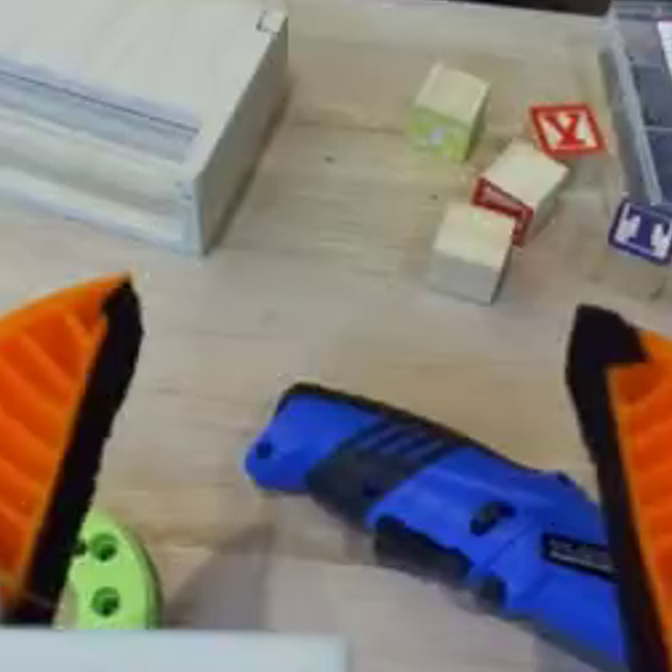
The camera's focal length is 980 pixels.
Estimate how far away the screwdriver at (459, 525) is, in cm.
36.1
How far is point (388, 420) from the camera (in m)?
0.358
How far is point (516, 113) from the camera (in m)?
0.496
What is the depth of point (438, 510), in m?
0.340
